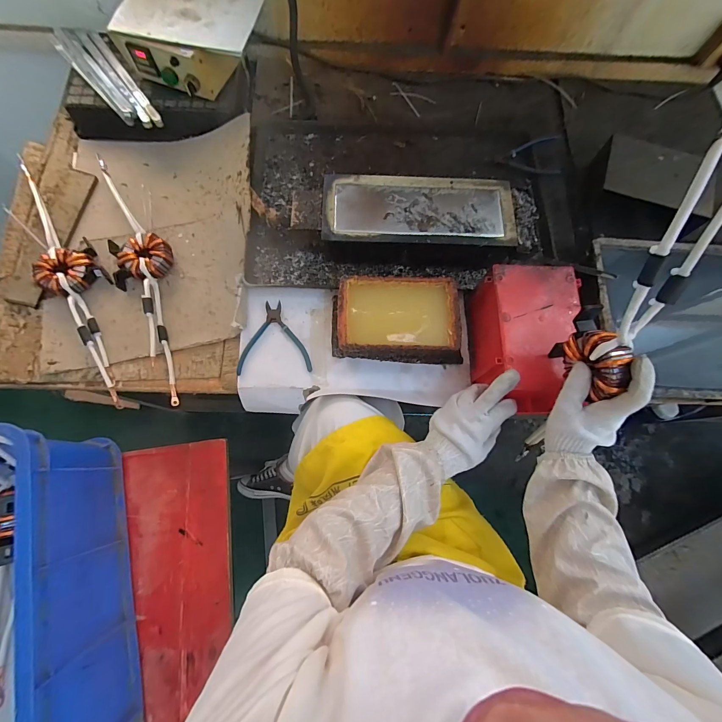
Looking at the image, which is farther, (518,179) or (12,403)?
(12,403)

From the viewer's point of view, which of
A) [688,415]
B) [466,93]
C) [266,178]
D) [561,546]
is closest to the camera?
[561,546]

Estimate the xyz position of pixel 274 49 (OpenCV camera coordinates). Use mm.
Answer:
(-206, -741, 805)

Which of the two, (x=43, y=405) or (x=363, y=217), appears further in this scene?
(x=43, y=405)

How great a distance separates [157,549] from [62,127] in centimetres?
90.1

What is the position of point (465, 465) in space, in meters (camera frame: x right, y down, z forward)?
(0.147, 0.146, 0.474)

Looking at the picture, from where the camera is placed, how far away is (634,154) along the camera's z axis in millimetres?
684

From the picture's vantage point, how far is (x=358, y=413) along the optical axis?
0.538 meters

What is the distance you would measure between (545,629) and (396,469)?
217 mm

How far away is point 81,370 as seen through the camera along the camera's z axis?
2.002 ft

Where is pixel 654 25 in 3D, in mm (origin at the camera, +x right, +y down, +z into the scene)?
(677, -775, 780)

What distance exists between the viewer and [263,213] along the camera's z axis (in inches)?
25.29

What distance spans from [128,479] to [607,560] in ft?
2.378

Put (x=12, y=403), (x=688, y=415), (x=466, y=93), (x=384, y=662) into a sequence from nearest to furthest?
(x=384, y=662) → (x=466, y=93) → (x=688, y=415) → (x=12, y=403)

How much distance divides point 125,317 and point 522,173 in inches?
34.10

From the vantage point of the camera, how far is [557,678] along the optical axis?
207mm

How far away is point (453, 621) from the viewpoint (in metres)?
0.239

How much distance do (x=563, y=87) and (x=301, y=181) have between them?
0.718 m

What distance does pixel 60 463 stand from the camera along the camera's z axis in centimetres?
51.8

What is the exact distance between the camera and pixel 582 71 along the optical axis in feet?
2.807

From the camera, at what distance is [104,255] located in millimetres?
668

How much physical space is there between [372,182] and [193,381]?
1.599 ft
